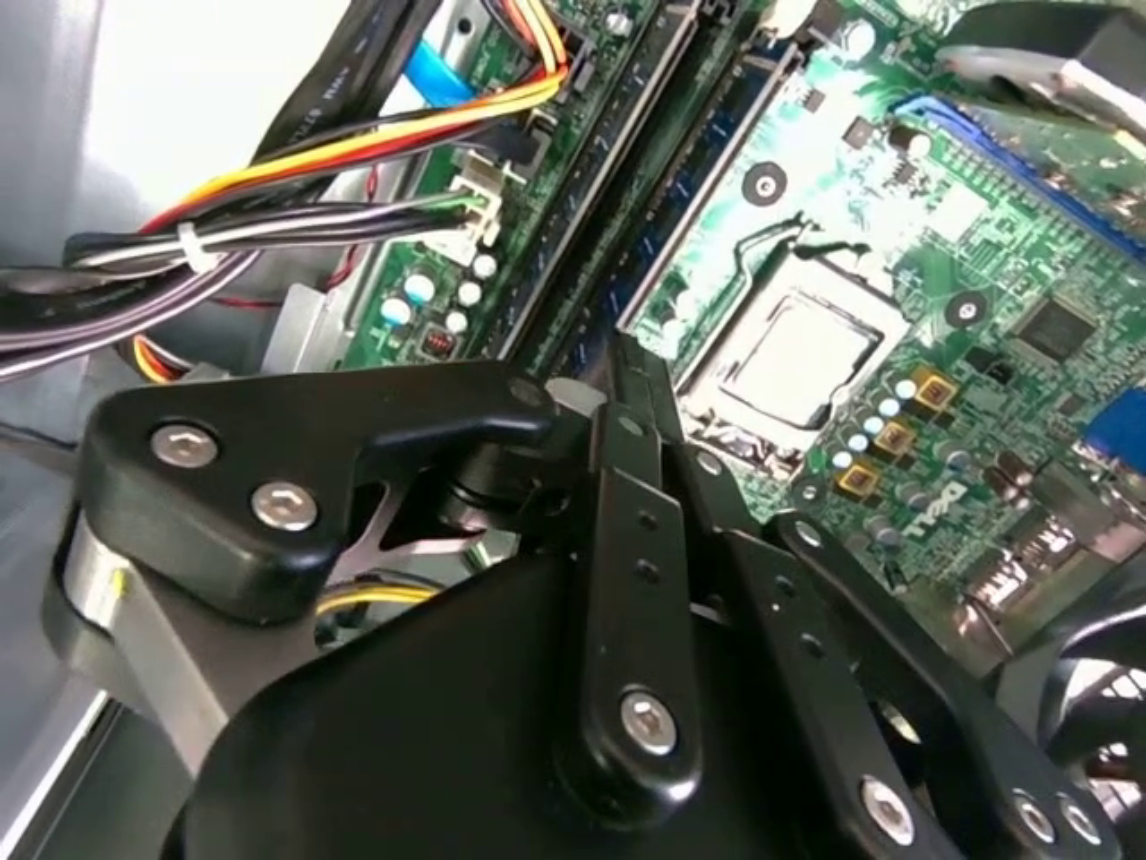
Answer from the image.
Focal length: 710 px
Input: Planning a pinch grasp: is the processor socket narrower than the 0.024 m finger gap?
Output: No
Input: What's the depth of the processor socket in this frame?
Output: 0.204 m.
